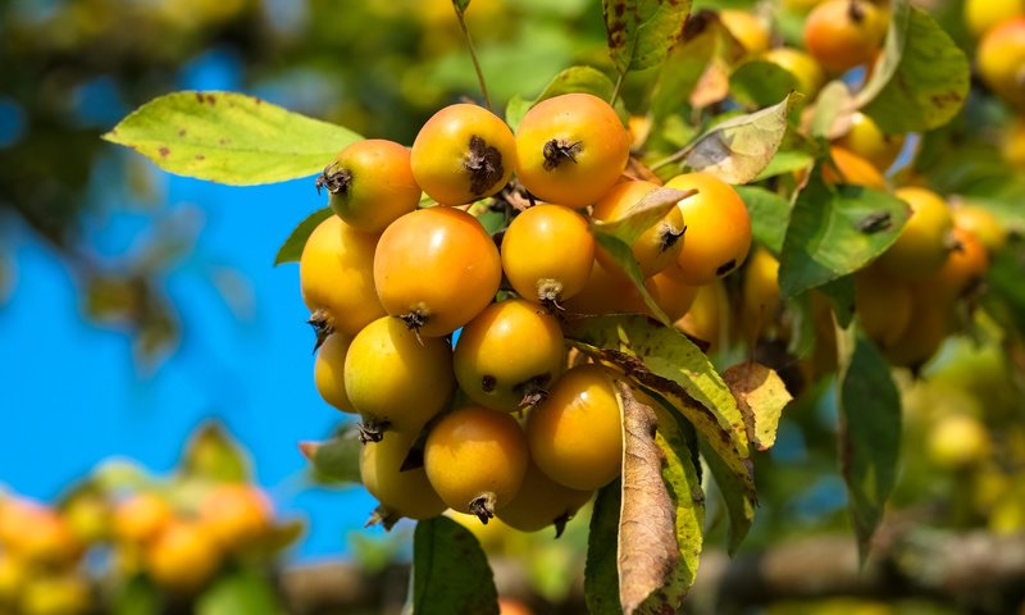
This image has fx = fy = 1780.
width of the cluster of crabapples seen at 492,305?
The real width of the cluster of crabapples seen at 492,305 is roughly 9.2 centimetres.
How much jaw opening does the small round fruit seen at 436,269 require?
Edge to edge, the small round fruit seen at 436,269 spans 2.4 centimetres.
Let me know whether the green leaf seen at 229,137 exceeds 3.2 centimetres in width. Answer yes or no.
No.
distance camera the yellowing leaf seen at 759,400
Relative to the camera, the yellowing leaf seen at 759,400 sits at a depth of 35.6 centimetres.
